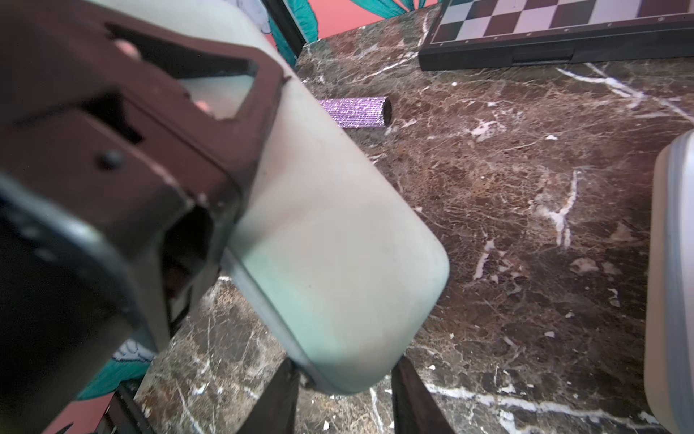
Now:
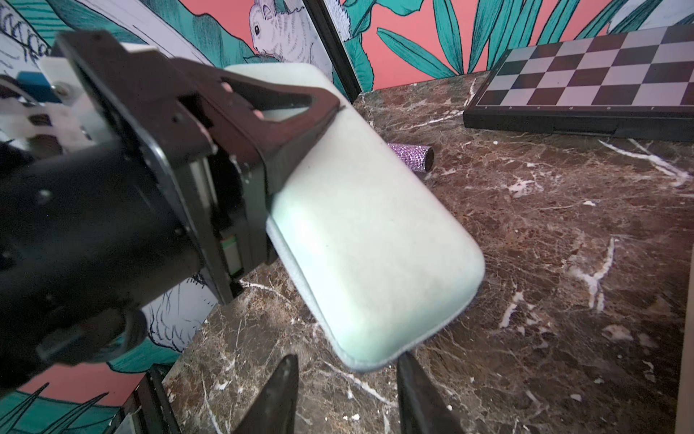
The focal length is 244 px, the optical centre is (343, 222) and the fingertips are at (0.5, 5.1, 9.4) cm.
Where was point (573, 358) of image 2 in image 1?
[545, 297]
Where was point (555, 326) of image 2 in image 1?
[526, 268]
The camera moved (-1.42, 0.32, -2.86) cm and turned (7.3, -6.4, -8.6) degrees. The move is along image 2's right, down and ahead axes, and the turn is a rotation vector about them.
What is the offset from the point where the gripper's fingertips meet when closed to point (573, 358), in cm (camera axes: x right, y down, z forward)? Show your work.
In image 1: (545, 297)
Lens distortion: small, but non-square pixels can throw off triangulation
Depth: about 20.0 cm
Right of the camera: about 19.0 cm
Down from the camera: about 10.4 cm
From the fingertips = (right, down, depth) - fingertips = (19.0, 10.4, 20.0) - (0.5, 5.1, 9.4) = (18.5, 5.3, 10.6) cm
If I closed now, would that point be between the fingertips? no
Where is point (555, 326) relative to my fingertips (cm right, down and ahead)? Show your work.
In image 1: (526, 268)
Lens distortion: small, but non-square pixels can throw off triangulation
Depth: about 21.6 cm
Right of the camera: about 18.8 cm
Down from the camera: about 8.5 cm
From the fingertips = (right, down, depth) - fingertips = (18.8, 8.5, 21.6) - (0.5, 5.1, 9.4) = (18.3, 3.4, 12.2) cm
If I closed now, would that point be between the fingertips? no
